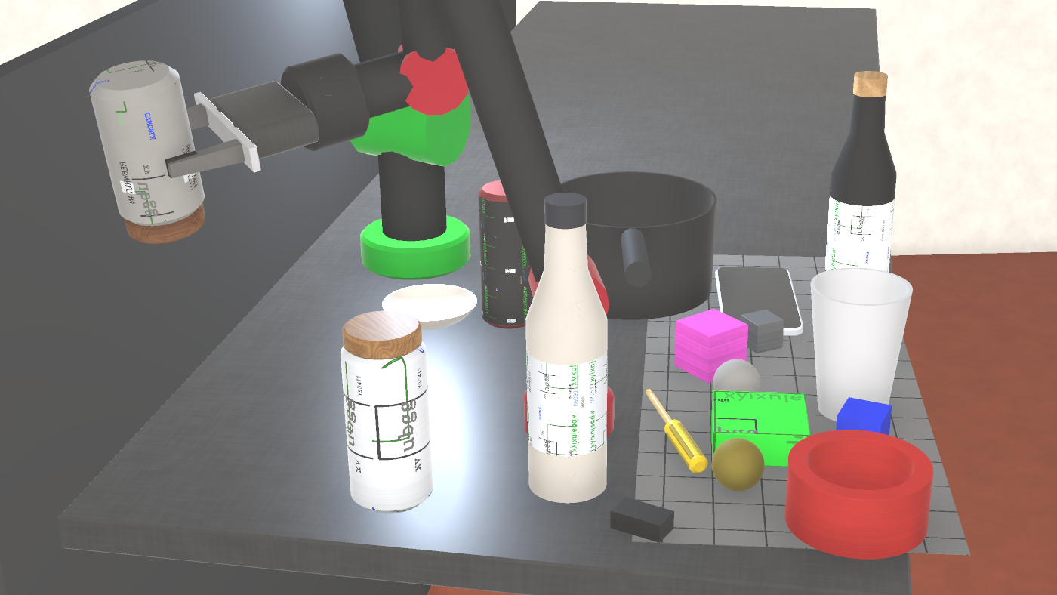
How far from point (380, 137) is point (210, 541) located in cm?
53.4

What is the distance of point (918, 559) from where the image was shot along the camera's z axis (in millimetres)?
2516

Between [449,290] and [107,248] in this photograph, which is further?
[449,290]

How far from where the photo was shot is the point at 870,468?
3.649 feet

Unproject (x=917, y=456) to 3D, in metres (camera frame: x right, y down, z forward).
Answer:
(0.282, 0.115, 1.079)

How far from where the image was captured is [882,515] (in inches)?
40.55

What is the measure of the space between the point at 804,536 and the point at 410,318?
0.324 metres

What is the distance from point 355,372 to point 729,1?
2.660 meters

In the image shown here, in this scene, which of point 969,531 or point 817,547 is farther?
point 969,531

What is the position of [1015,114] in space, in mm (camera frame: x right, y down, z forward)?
(1196, -450, 3665)

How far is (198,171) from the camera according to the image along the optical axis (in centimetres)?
107.9

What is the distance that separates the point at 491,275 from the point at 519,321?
52mm

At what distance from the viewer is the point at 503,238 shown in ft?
4.527

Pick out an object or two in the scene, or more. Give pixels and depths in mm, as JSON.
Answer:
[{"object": "can", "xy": [502, 261], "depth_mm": 1389}, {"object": "cup", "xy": [857, 334], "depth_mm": 1187}]

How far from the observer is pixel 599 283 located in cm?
114.8

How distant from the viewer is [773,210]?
171.4 cm

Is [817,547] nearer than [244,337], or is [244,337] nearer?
[817,547]

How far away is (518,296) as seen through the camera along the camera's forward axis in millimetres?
1404
